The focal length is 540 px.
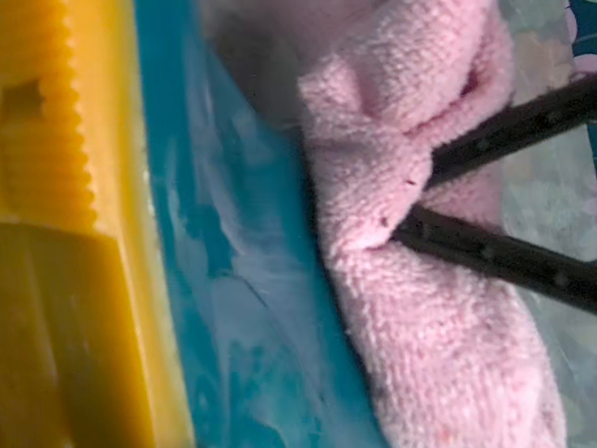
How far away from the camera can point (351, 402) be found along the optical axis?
164mm

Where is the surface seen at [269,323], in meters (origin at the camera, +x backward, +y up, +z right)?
(-0.130, -0.021, -0.008)

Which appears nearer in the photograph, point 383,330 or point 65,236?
point 65,236

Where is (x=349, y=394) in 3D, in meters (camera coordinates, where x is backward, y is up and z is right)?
(-0.164, -0.043, 0.011)

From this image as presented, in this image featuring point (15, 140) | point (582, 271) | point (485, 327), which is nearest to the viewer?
point (15, 140)

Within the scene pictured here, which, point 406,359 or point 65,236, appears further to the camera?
point 406,359

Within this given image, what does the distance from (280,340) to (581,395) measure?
1.309 ft

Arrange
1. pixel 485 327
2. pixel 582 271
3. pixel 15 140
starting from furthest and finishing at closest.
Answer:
pixel 485 327
pixel 582 271
pixel 15 140

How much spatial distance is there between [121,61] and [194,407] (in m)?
0.054

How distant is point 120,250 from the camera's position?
71 millimetres

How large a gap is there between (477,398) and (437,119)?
0.243 ft

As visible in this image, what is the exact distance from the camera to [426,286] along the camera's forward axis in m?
0.174

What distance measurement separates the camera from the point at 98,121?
66mm

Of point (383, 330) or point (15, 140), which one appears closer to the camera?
point (15, 140)

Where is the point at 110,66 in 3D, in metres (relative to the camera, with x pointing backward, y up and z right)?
(-0.067, 0.019, -0.024)

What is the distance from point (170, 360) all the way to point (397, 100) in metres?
0.101

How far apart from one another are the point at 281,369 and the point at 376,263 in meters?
0.051

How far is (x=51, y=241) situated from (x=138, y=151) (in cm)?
1.7

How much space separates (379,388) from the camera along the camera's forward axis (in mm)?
174

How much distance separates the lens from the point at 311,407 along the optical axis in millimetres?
138

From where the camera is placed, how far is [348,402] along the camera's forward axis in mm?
163

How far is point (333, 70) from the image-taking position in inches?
6.25

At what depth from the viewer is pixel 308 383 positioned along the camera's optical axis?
14.0 centimetres
